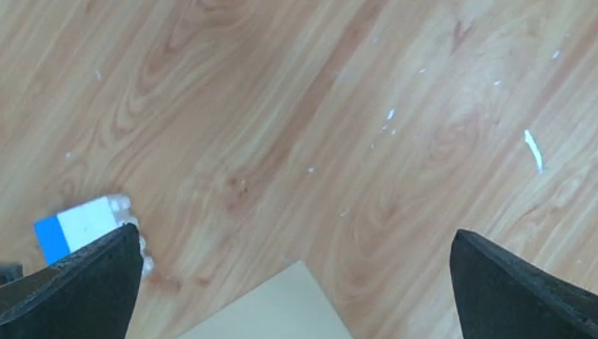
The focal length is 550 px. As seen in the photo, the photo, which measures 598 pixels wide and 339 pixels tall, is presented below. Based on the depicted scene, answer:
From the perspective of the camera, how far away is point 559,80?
15.42 inches

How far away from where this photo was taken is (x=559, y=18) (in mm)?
391

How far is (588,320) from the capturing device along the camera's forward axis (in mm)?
86

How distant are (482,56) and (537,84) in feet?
0.146

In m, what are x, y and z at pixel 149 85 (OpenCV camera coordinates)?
(-0.111, -0.063, 0.408)

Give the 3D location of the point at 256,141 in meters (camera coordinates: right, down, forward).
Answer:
(-0.032, -0.021, 0.404)

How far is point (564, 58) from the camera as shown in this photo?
39.1cm

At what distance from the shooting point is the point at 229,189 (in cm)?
40.6

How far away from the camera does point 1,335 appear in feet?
0.260

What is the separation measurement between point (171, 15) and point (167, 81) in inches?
1.91

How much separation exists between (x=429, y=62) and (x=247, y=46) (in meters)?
0.133

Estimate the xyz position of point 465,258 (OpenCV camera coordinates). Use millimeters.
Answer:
(42, 22, 137)

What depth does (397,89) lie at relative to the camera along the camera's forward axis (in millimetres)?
398

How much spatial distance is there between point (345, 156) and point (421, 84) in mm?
76

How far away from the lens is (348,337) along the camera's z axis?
15.83 inches

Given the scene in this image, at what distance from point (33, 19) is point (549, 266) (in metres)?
0.424

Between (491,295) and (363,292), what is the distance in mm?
290

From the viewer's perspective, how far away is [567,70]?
39.1 cm
